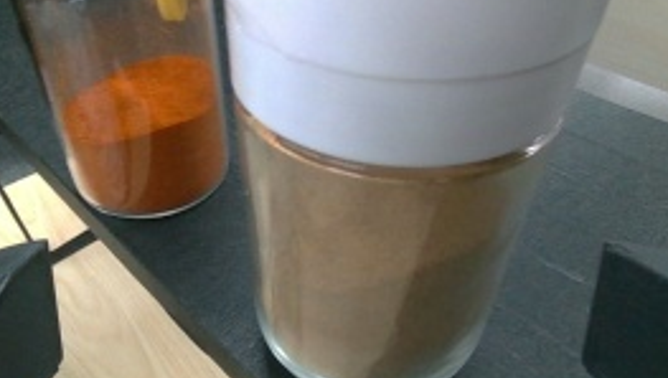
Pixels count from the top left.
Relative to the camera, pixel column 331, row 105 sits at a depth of 9.1 cm.
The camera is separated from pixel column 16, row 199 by 48.5 cm.
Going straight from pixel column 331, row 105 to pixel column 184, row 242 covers 12.8 cm.
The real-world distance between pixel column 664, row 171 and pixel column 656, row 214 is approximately 3.0 cm.
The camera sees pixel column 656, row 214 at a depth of 22.5 cm.
